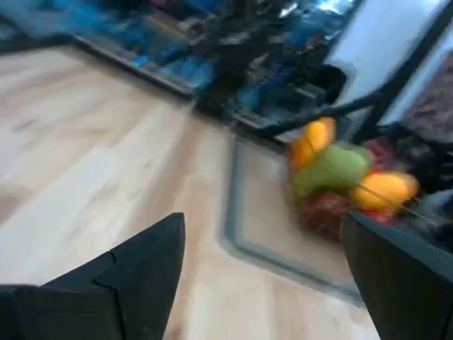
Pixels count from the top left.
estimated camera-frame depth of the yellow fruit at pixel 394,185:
496 mm
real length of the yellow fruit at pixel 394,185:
109 mm
